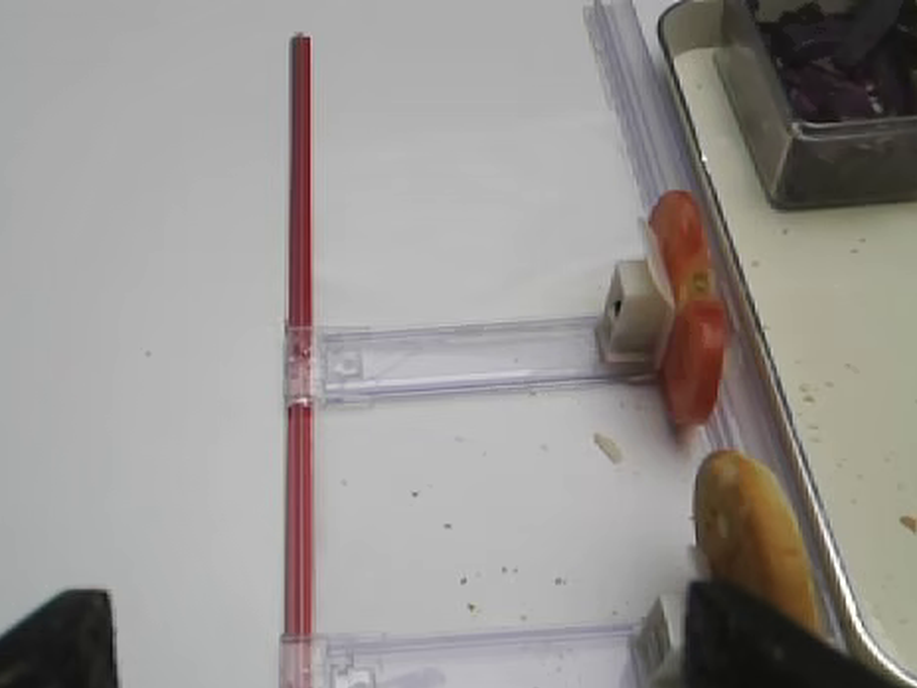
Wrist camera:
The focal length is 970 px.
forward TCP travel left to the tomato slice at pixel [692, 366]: 22.8 cm
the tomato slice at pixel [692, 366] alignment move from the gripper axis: right 10.8 cm / down 3.6 cm
